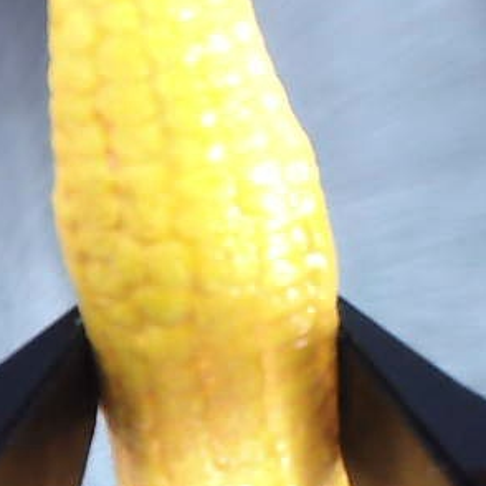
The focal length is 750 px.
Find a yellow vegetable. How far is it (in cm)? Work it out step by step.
Position in the image: (185, 252)
Edge pixels: (69, 269), (328, 217)
Size in the image = √((328 - 69)² + (269 - 217)²) = 264 px
Physical size ≈ 3.8 cm
Depth = focal length · physical size / size in the image = 750 · 3.8 / 264 = 10.8 cm
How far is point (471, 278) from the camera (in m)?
0.239
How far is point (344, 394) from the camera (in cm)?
11.4
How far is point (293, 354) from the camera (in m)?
0.105
